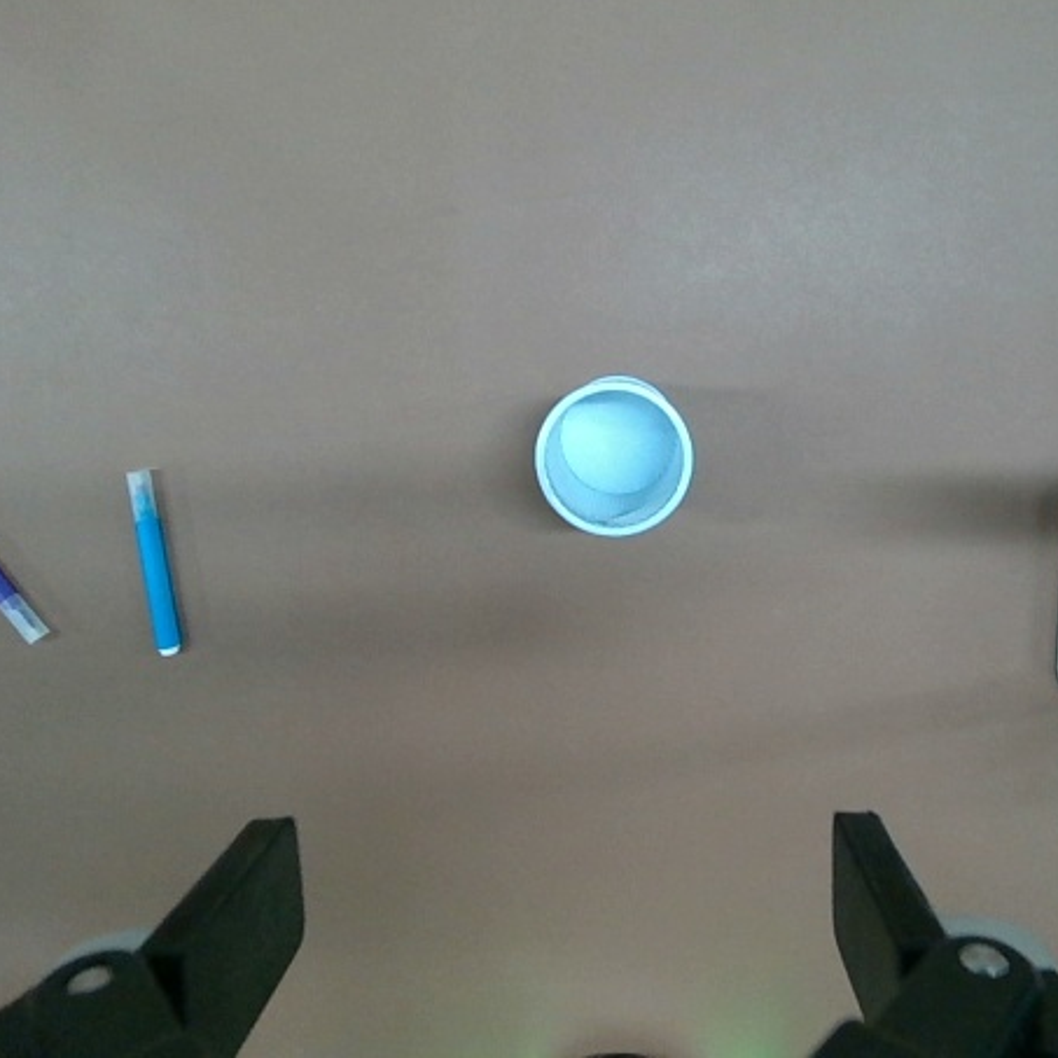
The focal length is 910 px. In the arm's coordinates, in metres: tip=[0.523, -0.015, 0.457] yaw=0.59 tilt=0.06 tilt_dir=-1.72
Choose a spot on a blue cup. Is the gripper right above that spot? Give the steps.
Blue cup: pixel (615, 458)
Spot straight below the gripper: (633, 481)
Offset right in the picture ≈ -0.012 m
Offset up in the picture ≈ 0.015 m
Picture right, in the arm's axes = (cos(yaw), sin(yaw)) = (cos(0.59), sin(0.59)) = (0.831, 0.556)
Picture up, in the arm's axes = (-sin(yaw), cos(yaw)) = (-0.556, 0.831)
Move = offset right · picture right + offset up · picture up = -0.012 · (0.831, 0.556) + 0.015 · (-0.556, 0.831) = (-0.018, 0.006) m
Goal = tip + move = (0.523, -0.015) + (-0.018, 0.006) = (0.505, -0.009) m
Length of the move = √((-0.018)² + 0.006²) = 0.019 m
Lined up (within 0.02 m)? 0.019 < 0.02, so yes
